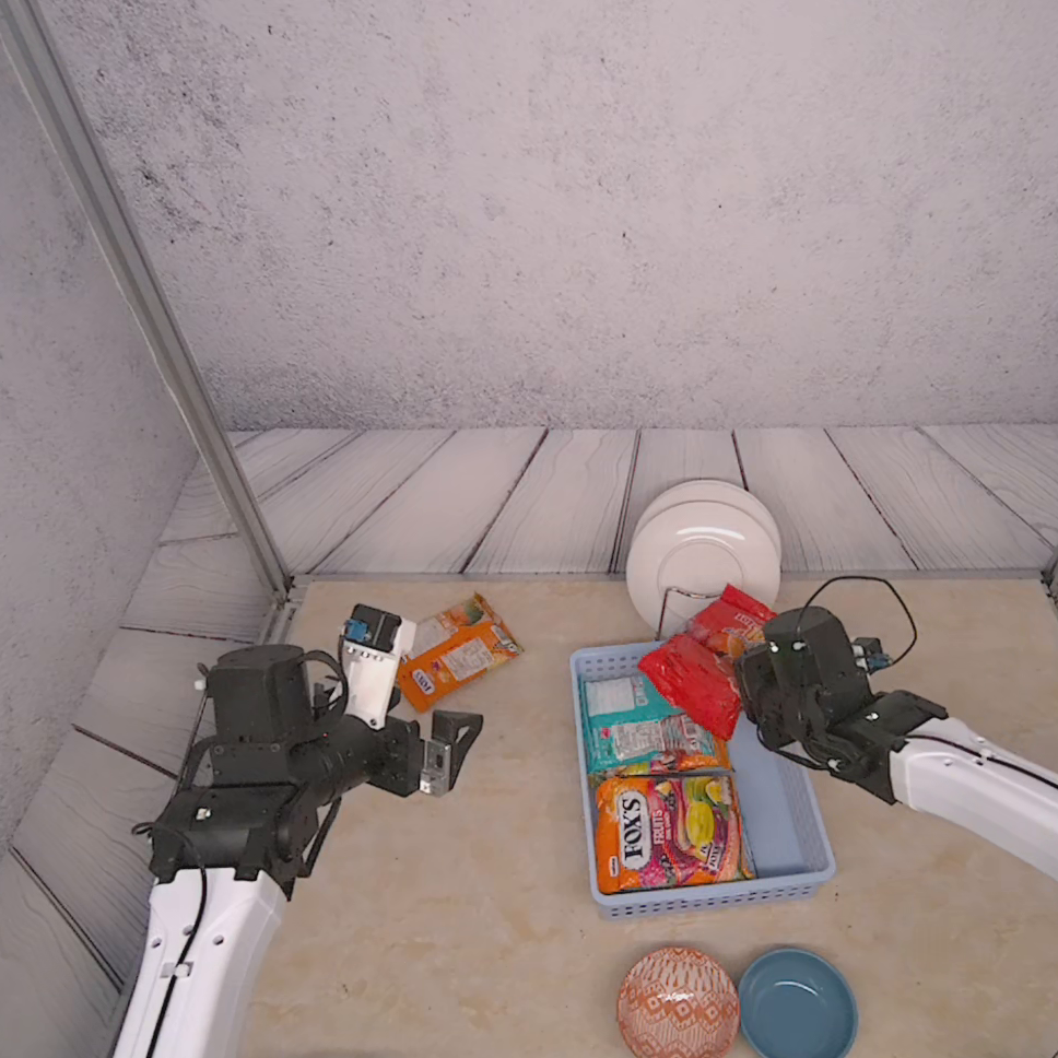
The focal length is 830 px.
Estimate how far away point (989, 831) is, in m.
0.558
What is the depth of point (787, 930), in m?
0.895
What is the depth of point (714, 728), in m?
0.876
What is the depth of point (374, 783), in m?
0.673
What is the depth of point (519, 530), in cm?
120.7
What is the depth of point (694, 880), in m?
0.866
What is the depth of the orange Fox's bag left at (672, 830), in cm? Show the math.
Edges: (668, 774), (676, 885)
Physical span ≈ 12.4 cm
Span in the image = √((676 - 668)² + (885 - 774)²) = 111 px
Distance from the camera = focal length · physical span / span in the image = 830 · 12.4 / 111 = 92.7 cm
